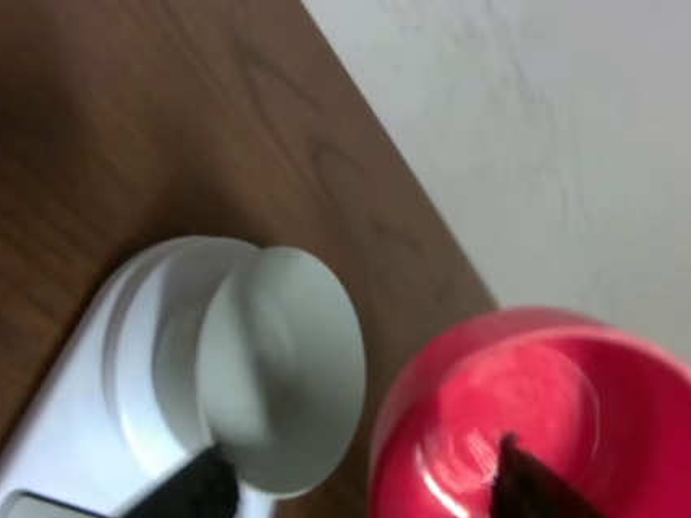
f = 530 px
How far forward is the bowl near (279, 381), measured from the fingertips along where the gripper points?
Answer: 18.7 centimetres
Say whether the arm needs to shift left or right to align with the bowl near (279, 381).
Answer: left
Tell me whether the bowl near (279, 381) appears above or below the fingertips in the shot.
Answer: above
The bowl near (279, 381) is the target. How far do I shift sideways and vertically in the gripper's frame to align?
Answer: left 5.2 centimetres and down 11.3 centimetres
